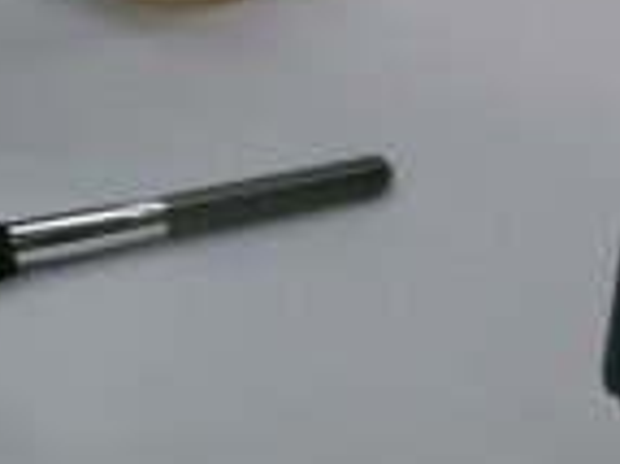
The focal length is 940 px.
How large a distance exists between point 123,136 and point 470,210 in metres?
0.12

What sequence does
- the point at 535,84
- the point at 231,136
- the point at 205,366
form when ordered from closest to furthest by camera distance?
the point at 205,366
the point at 231,136
the point at 535,84

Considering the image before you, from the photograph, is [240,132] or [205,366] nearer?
[205,366]

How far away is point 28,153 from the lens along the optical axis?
1.042ft

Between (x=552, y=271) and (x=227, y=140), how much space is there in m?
0.12

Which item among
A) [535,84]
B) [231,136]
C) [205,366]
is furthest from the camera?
[535,84]

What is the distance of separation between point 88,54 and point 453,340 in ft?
0.66

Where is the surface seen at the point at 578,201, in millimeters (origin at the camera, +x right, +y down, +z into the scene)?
(80, -10, 303)

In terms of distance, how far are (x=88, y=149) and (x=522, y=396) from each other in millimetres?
165

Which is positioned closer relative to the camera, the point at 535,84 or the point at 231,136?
the point at 231,136

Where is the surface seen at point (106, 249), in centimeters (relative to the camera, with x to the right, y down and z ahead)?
(-6.1, 0.5, 27.8)

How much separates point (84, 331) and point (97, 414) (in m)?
0.03

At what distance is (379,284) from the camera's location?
271mm

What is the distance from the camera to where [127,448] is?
0.22 meters

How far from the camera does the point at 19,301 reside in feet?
0.85

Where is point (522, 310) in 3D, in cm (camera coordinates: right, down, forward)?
(5.5, 2.0, 26.4)

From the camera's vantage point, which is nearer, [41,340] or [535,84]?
[41,340]

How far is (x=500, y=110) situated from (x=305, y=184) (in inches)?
3.53

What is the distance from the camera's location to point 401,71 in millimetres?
365

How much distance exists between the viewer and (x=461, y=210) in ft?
0.98

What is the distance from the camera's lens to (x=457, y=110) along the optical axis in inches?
13.50

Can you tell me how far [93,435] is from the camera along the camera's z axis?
0.737 feet

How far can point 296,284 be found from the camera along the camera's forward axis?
27.0 centimetres
